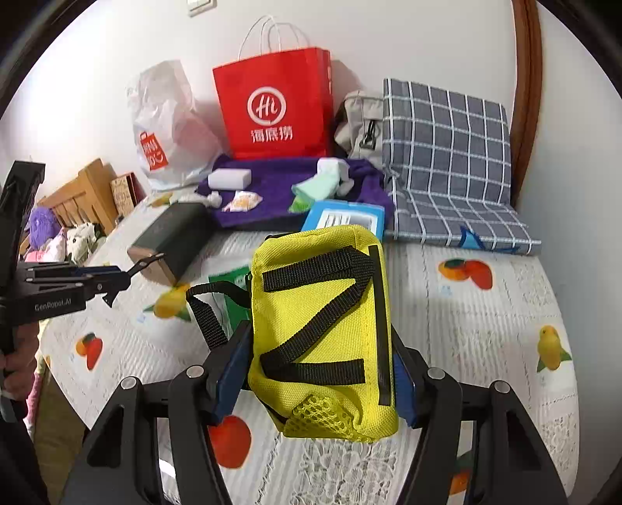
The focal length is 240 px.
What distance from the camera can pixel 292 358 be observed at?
9.9 cm

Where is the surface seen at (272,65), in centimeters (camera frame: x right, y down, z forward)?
(-8.6, -38.4, 33.6)

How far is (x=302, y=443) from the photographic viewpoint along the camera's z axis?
0.524ft

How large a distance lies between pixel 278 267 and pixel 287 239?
0.55 inches

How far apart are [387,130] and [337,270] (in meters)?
0.347

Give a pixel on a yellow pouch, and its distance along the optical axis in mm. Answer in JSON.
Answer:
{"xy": [322, 323], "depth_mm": 102}

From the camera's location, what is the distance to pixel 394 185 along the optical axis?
356 millimetres

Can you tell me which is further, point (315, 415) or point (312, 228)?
point (312, 228)

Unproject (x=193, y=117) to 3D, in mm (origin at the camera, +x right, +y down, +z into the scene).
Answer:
(-285, -337, 420)

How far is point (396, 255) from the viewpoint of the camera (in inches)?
11.79

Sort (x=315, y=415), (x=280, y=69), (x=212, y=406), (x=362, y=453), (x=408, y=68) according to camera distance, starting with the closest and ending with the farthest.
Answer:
(x=212, y=406) < (x=315, y=415) < (x=362, y=453) < (x=280, y=69) < (x=408, y=68)

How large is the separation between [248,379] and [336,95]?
586mm

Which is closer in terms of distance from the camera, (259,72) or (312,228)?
(312,228)

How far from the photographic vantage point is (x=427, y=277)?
0.888 ft

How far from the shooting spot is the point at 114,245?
1.253 ft

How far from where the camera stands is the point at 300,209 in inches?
13.73

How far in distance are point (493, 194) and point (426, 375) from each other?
44.5cm

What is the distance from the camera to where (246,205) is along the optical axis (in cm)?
40.4
